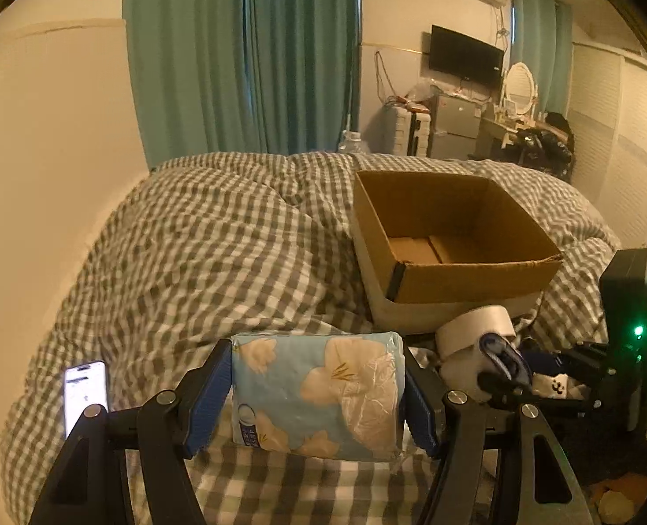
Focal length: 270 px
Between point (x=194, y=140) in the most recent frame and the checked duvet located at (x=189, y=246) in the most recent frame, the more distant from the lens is point (x=194, y=140) in the most recent frame.
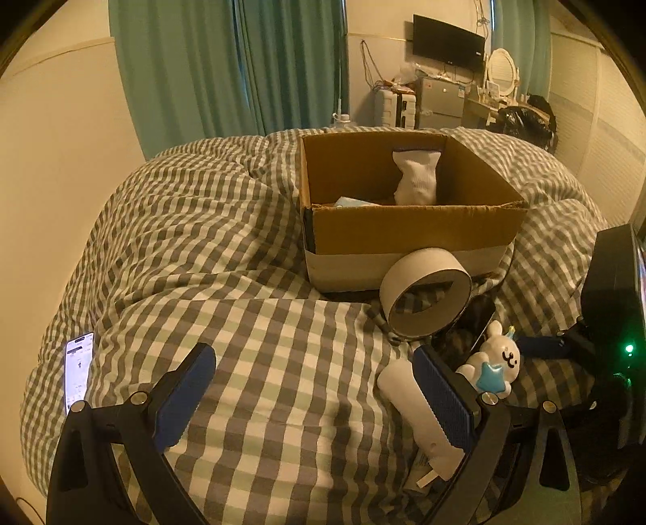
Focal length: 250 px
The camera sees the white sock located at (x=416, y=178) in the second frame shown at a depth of 0.285 meters.
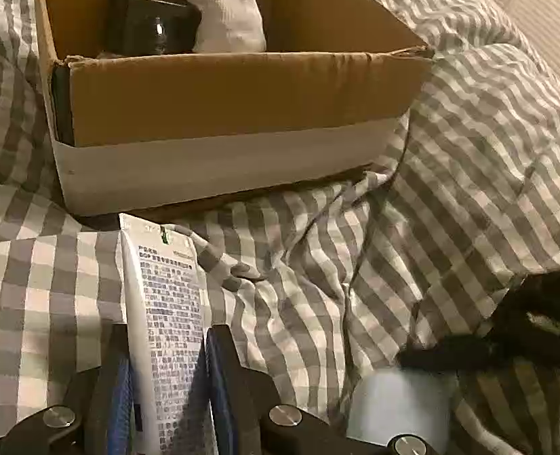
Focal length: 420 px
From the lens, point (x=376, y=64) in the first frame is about 1.796 meters away.
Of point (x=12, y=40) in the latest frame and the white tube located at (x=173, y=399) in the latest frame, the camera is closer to the white tube located at (x=173, y=399) in the latest frame.
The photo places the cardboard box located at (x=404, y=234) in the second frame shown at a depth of 0.183 meters.
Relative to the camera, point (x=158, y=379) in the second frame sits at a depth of 0.111 meters.
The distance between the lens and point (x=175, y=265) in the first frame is 0.250 meters.
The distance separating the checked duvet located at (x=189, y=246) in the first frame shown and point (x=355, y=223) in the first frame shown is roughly 0.201 meters.
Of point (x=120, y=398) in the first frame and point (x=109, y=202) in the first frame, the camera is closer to point (x=120, y=398) in the first frame.
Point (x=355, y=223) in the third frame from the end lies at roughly 0.339 meters from the camera.
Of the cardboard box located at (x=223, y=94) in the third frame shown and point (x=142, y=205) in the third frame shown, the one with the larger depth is point (x=142, y=205) in the third frame shown.
